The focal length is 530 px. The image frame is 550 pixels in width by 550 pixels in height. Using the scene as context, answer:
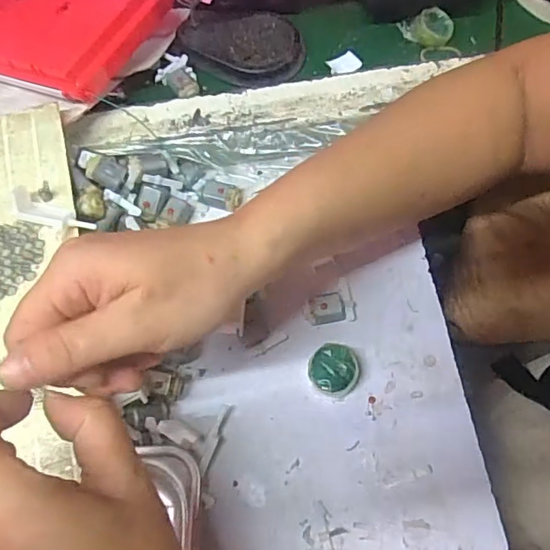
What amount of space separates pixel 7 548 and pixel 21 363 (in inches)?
2.90

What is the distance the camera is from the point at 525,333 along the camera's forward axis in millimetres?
980

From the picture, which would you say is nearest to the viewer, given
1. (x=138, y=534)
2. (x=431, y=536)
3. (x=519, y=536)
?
(x=138, y=534)

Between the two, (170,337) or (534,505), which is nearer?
(170,337)

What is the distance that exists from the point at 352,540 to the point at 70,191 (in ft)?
0.96

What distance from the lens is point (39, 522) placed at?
0.18 metres

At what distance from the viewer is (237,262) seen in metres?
0.25

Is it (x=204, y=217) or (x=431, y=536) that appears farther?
(x=204, y=217)

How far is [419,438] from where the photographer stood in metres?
0.35

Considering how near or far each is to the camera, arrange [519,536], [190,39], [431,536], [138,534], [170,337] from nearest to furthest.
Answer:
1. [138,534]
2. [170,337]
3. [431,536]
4. [519,536]
5. [190,39]

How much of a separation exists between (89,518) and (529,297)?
0.94 m

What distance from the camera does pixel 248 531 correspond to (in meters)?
0.34

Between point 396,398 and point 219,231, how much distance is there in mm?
182

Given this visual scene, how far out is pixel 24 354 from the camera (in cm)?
22.6

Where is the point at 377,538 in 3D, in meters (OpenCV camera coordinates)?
(0.064, 0.160, 0.333)

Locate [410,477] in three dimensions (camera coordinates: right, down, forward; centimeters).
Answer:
(8.7, 12.8, 34.3)

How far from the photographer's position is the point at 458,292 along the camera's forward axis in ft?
3.27

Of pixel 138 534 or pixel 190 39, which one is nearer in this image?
pixel 138 534

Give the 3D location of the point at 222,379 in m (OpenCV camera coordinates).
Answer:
(-0.035, 0.071, 0.372)

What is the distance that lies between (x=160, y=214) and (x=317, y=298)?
0.14 metres

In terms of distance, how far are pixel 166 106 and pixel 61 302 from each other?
25.5 centimetres

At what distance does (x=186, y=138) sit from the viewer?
1.402 feet

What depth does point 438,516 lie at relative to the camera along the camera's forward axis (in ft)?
1.10
